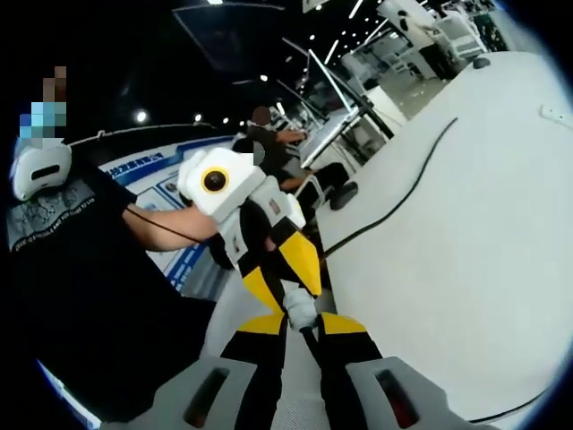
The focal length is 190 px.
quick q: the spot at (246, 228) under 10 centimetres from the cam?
no
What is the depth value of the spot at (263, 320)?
roughly 9.3 centimetres
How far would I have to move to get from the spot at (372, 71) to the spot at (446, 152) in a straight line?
roughly 495.7 centimetres
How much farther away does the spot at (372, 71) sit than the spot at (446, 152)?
roughly 299.2 centimetres
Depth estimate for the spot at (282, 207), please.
roughly 17.0 centimetres
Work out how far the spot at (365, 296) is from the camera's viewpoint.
roughly 26.3 centimetres
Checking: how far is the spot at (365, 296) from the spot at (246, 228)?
roughly 20.5 centimetres
